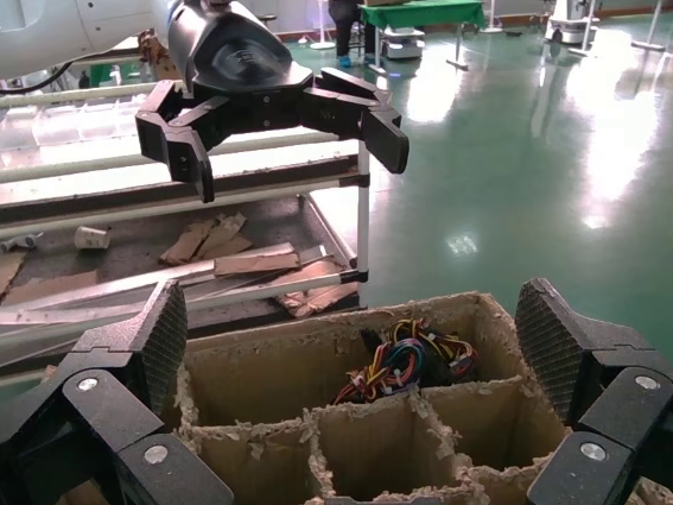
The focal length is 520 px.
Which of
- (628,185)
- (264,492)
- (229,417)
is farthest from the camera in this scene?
(628,185)

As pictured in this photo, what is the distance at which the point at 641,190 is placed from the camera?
9.124ft

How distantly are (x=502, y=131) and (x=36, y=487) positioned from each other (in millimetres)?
3783

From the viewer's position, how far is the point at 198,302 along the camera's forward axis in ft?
4.309

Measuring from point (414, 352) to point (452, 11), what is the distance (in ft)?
17.290

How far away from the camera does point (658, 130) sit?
3.527m

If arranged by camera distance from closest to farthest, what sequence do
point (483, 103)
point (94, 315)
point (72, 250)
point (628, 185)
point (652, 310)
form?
point (94, 315) → point (72, 250) → point (652, 310) → point (628, 185) → point (483, 103)

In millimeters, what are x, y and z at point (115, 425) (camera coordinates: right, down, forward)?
(-38, 30, 86)

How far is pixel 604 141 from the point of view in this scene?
11.109 ft

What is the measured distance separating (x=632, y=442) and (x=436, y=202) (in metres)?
2.672

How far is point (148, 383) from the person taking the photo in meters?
0.111

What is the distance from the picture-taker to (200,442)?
0.374 m

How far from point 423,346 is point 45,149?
1194mm

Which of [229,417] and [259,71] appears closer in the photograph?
[259,71]

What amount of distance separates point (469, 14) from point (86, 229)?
4.617 meters

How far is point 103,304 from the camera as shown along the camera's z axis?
1.347 m

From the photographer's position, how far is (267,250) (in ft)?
5.151

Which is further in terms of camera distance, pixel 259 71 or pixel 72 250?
pixel 72 250

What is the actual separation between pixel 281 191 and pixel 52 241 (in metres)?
0.959

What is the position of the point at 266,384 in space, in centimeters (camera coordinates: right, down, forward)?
(-6.5, 12.2, 47.3)

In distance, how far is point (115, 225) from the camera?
1.751 meters

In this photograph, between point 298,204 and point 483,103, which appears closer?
point 298,204

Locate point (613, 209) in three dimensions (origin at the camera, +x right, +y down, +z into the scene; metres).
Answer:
(1.358, -0.209, 2.600)
